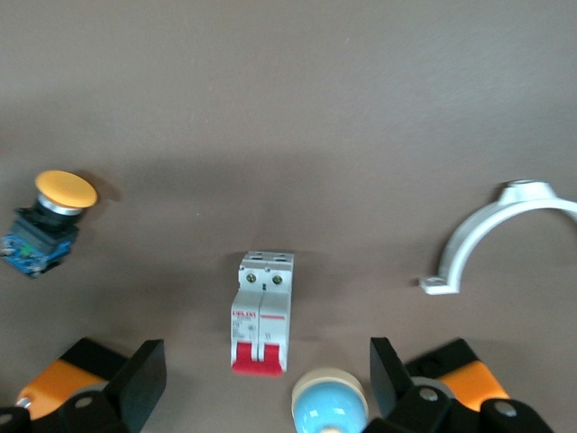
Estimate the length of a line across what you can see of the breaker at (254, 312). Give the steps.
Actual span: about 3.7 cm
Opposite edges: (230, 311), (290, 314)
Span in the image = sqrt((290 - 230)^2 + (314 - 311)^2) = 60 px
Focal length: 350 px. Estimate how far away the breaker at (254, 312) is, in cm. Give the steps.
Distance from the camera = focal length * actual span / span in the image = 350 * 3.7 / 60 = 21.6 cm
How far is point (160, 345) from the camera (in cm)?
14.6
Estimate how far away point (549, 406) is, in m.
0.287
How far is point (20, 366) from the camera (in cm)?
30.8
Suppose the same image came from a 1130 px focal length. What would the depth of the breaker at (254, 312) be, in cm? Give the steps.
Distance from the camera = focal length * actual span / span in the image = 1130 * 3.7 / 60 = 69.7 cm
